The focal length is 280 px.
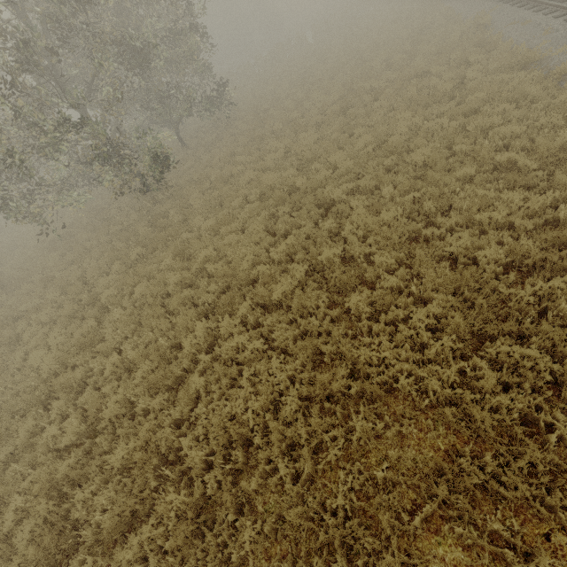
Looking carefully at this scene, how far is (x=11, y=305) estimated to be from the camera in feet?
41.1

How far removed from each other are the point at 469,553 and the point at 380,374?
2.50 metres

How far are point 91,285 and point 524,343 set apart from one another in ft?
46.1

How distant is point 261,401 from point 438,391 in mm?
3071

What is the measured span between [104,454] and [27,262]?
47.4 feet

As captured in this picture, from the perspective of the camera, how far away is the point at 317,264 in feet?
25.5

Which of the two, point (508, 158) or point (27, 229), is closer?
point (508, 158)

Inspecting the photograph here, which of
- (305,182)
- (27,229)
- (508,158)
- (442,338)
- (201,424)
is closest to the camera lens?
(442,338)

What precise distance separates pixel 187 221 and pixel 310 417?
35.1ft

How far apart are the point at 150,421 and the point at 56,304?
9.01m

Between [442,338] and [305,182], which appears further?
[305,182]

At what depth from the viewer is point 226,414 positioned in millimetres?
5605

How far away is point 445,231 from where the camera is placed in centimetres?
688

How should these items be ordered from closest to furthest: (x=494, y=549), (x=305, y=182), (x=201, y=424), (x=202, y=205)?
(x=494, y=549) < (x=201, y=424) < (x=305, y=182) < (x=202, y=205)

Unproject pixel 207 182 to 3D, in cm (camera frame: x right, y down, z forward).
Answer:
(-390, -522, 1458)

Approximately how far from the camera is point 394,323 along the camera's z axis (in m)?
6.00

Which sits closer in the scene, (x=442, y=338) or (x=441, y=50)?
(x=442, y=338)

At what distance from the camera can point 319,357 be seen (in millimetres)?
5984

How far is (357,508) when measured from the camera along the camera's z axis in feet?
13.8

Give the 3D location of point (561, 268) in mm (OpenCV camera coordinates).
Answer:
(5166, -272, 5273)

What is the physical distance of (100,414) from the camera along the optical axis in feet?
21.9

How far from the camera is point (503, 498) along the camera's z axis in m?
3.75
